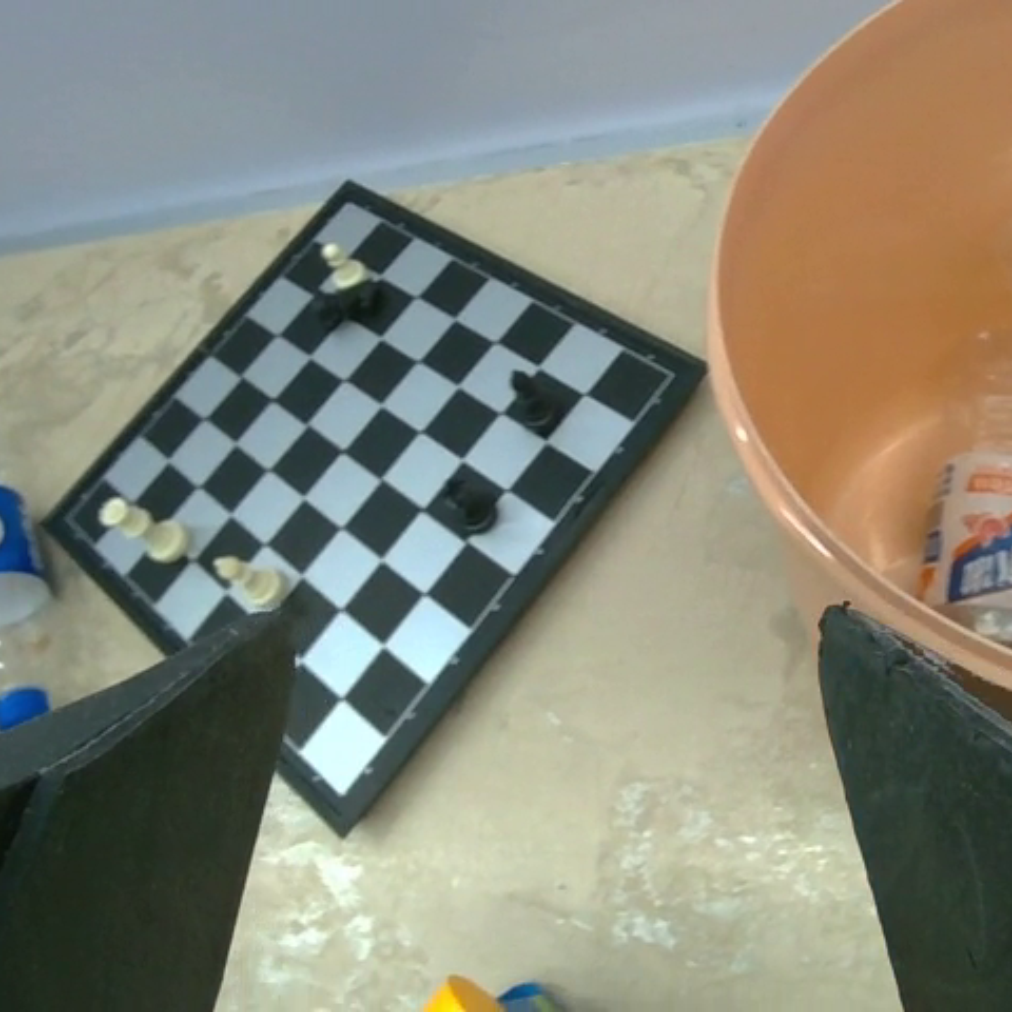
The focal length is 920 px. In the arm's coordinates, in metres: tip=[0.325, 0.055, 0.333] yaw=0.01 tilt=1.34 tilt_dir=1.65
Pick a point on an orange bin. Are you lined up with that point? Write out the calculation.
Orange bin: pixel (972, 95)
Going straight down, the gripper lands at: (760, 910)
Error right in the picture ≈ 0.120 m
Error up in the picture ≈ 0.219 m
Picture right, in the arm's axes = (cos(yaw), sin(yaw)) = (cos(0.01), sin(0.01)) = (1.000, 0.010)
Picture up, in the arm's axes = (-sin(yaw), cos(yaw)) = (-0.010, 1.000)
Move = error right × picture right + error up × picture up = 0.120 × (1.000, 0.010) + 0.219 × (-0.010, 1.000) = (0.118, 0.220) m
New position = tip + move = (0.325, 0.055) + (0.118, 0.220) = (0.443, 0.275) m
Distance to move = √(0.118² + 0.220²) = 0.250 m
Lined up (within 0.02 m)? 0.250 ≥ 0.02, so no
